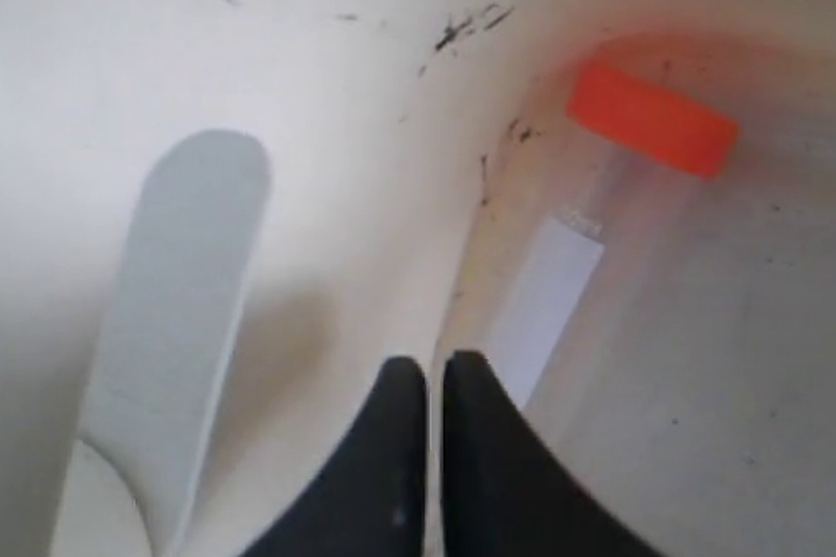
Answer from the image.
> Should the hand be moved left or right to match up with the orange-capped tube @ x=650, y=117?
Right
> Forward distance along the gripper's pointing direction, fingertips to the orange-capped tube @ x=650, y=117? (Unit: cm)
7 centimetres
